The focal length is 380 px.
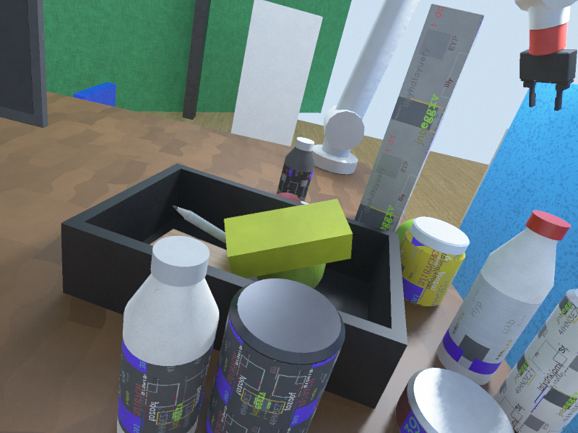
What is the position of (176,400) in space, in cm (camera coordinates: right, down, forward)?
(-6.7, 10.9, 22.3)

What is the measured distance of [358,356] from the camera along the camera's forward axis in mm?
302

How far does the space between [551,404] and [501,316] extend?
7.5 centimetres

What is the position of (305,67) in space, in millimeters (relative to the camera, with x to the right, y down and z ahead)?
(108, -952, 2406)

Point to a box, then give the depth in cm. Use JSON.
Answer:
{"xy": [418, 113], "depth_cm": 43.2}

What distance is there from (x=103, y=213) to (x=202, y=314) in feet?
0.651

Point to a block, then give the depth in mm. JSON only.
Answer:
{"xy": [287, 239], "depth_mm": 336}

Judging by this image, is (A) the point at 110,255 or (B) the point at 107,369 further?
(A) the point at 110,255

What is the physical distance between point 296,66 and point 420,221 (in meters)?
2.160

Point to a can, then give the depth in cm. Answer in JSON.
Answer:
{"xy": [274, 359], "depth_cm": 20.4}

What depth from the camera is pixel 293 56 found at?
237.4 centimetres

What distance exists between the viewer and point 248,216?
0.361m

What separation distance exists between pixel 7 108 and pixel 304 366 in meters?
0.396

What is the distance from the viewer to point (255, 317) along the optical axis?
0.222m

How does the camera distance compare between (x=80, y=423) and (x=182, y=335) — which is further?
(x=80, y=423)

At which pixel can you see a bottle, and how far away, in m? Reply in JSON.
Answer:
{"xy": [503, 299], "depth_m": 0.335}

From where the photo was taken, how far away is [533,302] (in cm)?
32.9

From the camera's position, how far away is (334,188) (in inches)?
30.72

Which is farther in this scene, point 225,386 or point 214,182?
point 214,182

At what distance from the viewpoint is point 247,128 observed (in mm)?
2567

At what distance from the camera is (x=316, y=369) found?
21.3 centimetres
